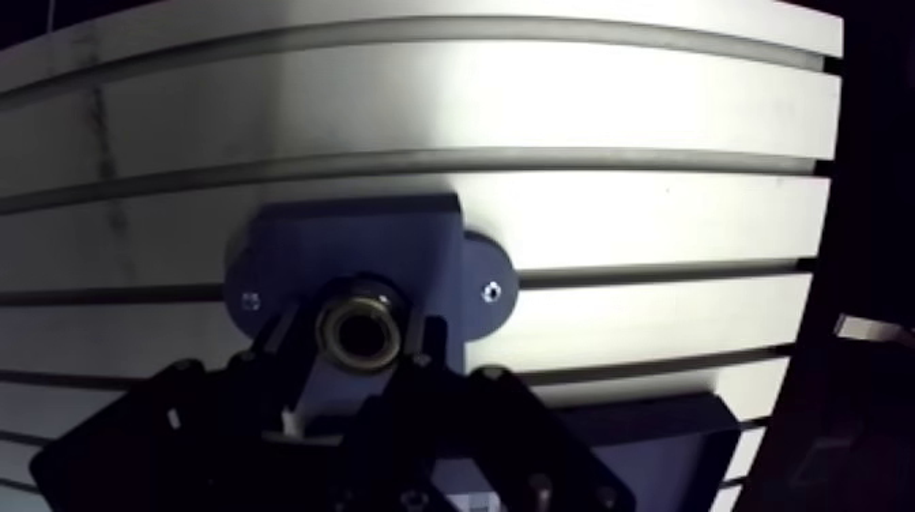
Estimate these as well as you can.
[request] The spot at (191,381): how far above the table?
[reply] 8.8 cm
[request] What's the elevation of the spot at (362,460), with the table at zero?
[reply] 12.3 cm
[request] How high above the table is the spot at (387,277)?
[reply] 2.4 cm
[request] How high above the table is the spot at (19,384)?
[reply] 0.0 cm
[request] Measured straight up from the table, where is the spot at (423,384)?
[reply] 9.0 cm
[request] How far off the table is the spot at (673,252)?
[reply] 0.0 cm
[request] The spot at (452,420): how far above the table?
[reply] 9.2 cm
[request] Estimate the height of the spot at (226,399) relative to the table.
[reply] 9.8 cm
